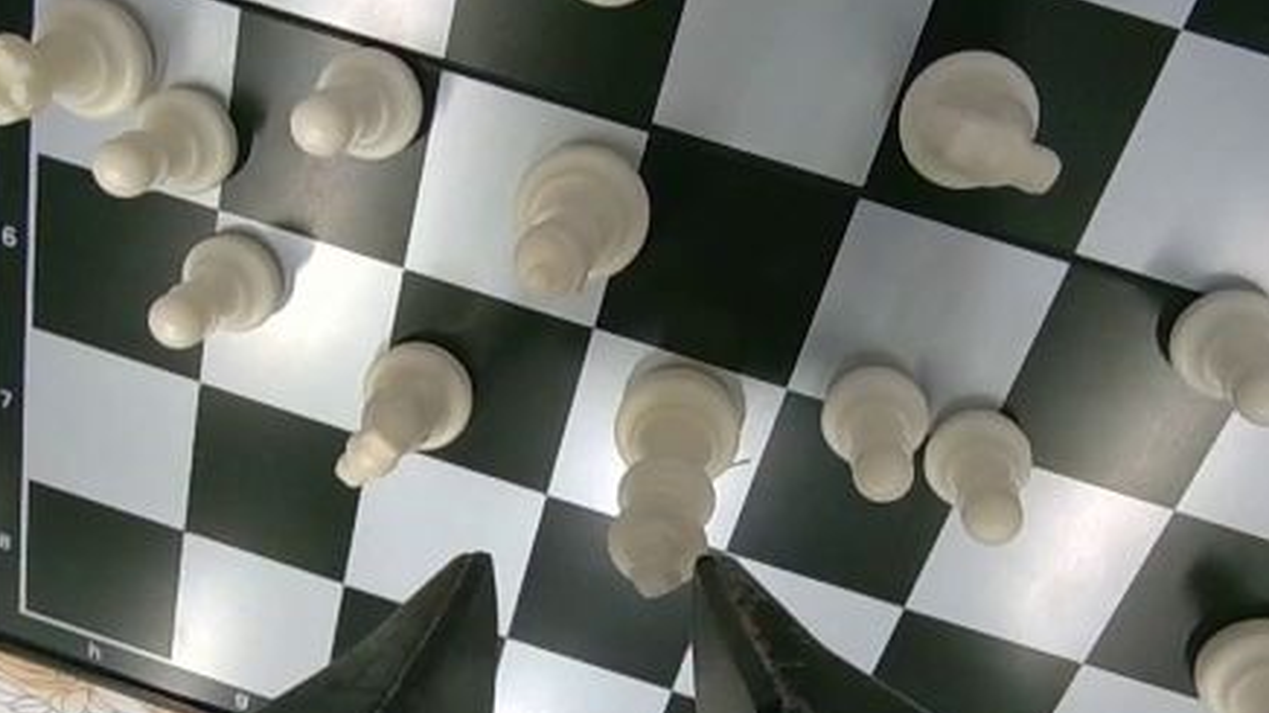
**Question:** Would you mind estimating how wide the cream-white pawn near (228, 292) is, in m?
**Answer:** 0.015 m.

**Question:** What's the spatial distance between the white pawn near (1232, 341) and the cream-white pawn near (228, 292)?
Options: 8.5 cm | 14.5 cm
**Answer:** 14.5 cm

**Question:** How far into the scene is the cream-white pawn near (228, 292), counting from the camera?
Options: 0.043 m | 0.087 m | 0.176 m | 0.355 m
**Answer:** 0.176 m

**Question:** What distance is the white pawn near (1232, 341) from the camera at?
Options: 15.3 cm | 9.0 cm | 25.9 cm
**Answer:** 15.3 cm

